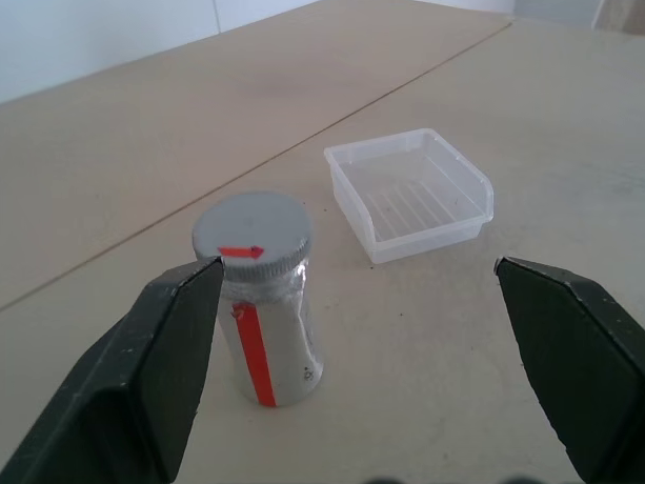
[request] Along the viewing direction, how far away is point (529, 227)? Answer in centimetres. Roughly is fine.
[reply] 33 cm
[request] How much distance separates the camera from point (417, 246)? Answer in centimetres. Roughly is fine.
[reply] 30 cm
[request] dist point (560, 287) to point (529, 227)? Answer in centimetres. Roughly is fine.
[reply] 28 cm
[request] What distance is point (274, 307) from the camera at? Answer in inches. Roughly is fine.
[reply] 7 in
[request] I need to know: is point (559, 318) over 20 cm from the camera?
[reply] No
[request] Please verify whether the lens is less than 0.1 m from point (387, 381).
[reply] No
